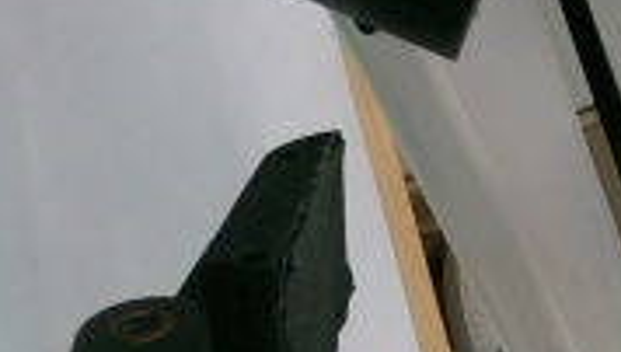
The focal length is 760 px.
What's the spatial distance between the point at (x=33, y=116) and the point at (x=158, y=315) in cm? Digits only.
19.8
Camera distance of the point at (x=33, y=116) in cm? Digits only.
25.4
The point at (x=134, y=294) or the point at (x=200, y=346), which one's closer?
point at (x=200, y=346)
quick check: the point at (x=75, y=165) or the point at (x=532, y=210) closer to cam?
point at (x=532, y=210)
